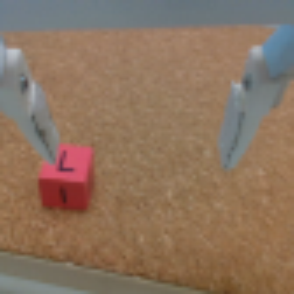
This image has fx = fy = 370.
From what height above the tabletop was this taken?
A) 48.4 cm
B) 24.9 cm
B
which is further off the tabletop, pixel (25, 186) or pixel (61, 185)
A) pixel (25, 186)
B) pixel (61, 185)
B
